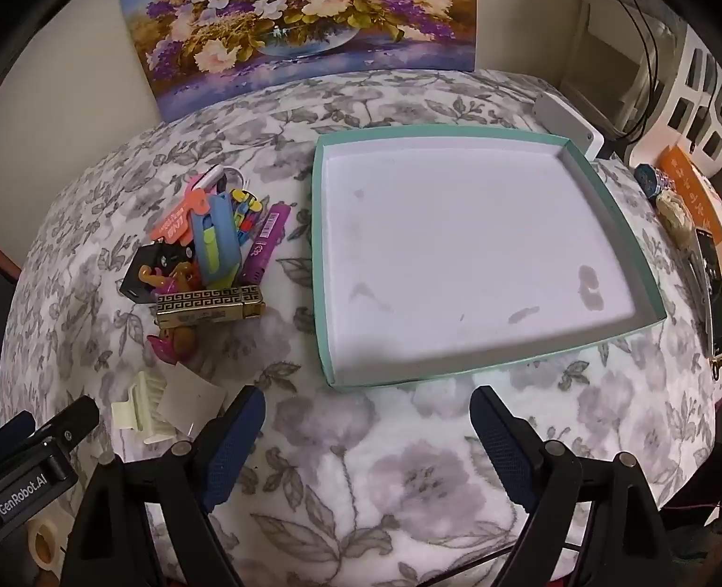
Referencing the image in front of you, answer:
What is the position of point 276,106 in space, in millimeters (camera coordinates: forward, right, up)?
(350, -125, 279)

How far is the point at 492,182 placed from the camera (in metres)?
0.246

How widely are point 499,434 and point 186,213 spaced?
0.250 metres

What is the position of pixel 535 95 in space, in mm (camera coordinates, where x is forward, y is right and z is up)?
(343, 296, 349)

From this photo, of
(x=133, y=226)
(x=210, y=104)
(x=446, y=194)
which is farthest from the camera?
(x=210, y=104)

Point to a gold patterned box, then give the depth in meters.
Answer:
[208,305], 0.180 meters

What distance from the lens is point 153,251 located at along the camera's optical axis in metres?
0.220

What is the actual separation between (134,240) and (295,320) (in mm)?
252

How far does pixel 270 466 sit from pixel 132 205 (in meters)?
0.373

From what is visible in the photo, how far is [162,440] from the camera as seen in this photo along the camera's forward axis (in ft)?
0.550

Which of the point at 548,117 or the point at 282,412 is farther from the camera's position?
the point at 548,117

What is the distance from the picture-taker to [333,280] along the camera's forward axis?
0.214 metres

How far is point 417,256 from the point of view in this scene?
21.6cm

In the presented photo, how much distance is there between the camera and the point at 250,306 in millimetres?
196

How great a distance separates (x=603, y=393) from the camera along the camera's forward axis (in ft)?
0.509

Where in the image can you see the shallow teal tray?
[324, 270]

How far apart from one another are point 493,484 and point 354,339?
13.8 centimetres

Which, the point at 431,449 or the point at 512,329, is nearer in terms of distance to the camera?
the point at 431,449

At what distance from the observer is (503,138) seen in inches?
10.03
